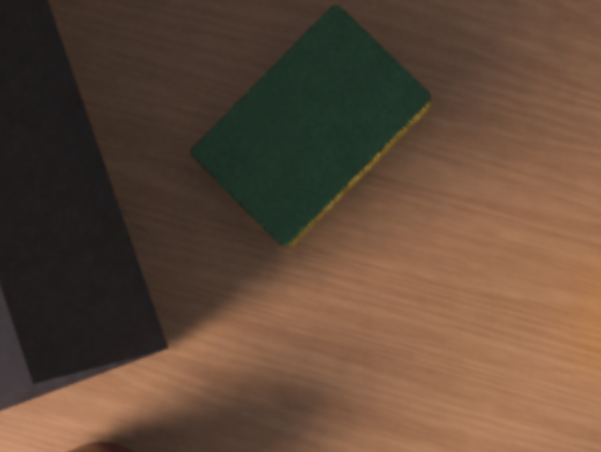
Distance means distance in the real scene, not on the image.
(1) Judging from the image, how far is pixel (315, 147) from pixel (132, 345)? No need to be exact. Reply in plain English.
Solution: The real-world distance between pixel (315, 147) and pixel (132, 345) is approximately 135 mm.
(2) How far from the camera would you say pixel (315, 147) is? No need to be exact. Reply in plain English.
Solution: Seen from the camera, pixel (315, 147) lies at a depth of 464 mm.
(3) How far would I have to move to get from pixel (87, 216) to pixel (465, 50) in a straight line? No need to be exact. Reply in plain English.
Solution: The segment joining pixel (87, 216) and pixel (465, 50) has a length of 217 mm.
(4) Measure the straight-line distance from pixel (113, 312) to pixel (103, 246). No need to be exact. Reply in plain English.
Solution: The Euclidean distance from pixel (113, 312) to pixel (103, 246) measures 39 mm.
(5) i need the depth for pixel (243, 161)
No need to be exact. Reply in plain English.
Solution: Pixel (243, 161) lies at roughly 469 mm from the camera.
